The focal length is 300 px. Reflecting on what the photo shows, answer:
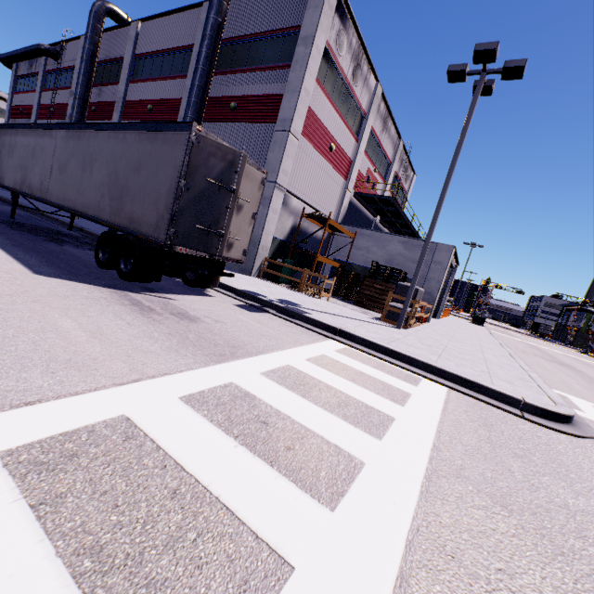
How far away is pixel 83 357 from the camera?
342 cm

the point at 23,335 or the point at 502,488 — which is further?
the point at 23,335

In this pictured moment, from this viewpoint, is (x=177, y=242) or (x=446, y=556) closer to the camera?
(x=446, y=556)

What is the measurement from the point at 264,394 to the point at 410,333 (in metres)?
8.97

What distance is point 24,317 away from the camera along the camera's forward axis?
3.99 metres

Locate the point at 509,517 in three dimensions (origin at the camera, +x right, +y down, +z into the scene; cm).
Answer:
(198, 206, 278)

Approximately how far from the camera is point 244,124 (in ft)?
53.7

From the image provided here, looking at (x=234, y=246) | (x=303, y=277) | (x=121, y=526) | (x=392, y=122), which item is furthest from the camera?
(x=392, y=122)

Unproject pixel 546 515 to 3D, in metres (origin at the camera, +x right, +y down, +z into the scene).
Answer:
(2.49, 2.18, 2.97)

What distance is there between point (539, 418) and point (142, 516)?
721 cm

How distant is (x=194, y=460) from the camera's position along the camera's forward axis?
2.36 m

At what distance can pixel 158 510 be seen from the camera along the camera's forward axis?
1.88 meters

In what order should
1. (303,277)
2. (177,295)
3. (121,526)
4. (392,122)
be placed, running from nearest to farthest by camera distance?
(121,526)
(177,295)
(303,277)
(392,122)

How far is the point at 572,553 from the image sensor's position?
254 cm

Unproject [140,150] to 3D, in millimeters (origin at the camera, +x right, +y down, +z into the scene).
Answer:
(-3994, -3734, 7586)

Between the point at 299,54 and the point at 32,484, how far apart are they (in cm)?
1823

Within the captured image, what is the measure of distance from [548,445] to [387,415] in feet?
9.70

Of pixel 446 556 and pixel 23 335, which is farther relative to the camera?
pixel 23 335

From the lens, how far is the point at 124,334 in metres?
4.38

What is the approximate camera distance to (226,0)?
15.4 meters

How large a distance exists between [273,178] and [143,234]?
30.3 feet

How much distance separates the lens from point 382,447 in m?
3.34

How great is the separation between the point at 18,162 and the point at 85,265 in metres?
8.87
